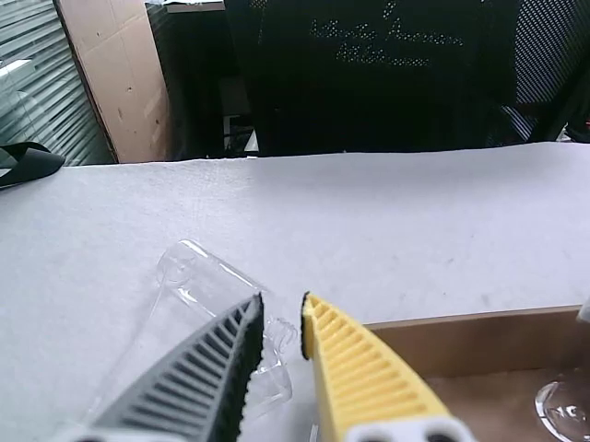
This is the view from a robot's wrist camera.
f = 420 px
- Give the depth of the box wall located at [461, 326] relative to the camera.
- ~22.3 centimetres.
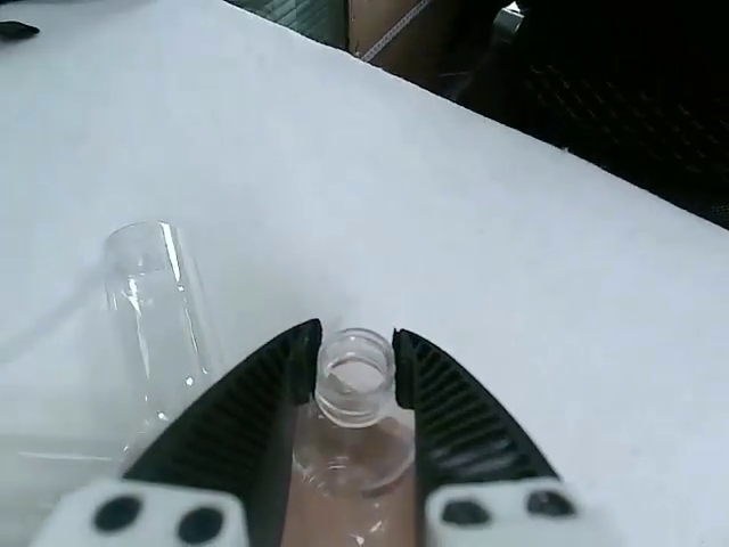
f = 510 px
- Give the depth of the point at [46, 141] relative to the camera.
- ~31.1 centimetres.
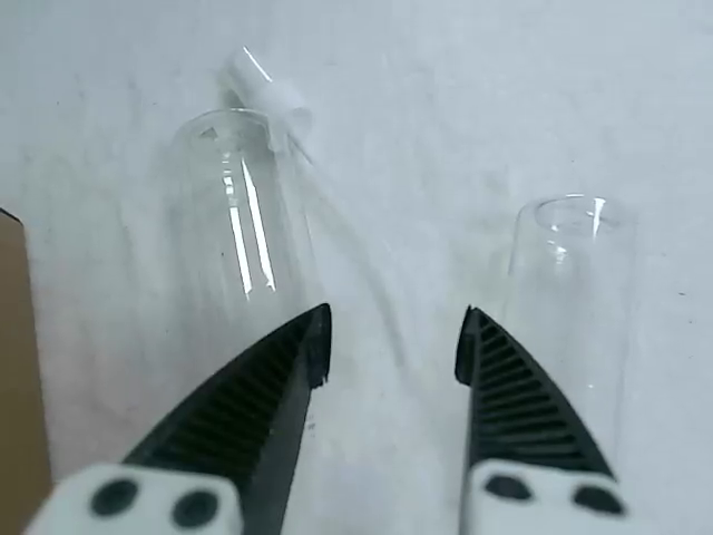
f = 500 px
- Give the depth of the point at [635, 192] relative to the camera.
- ~21.6 centimetres.
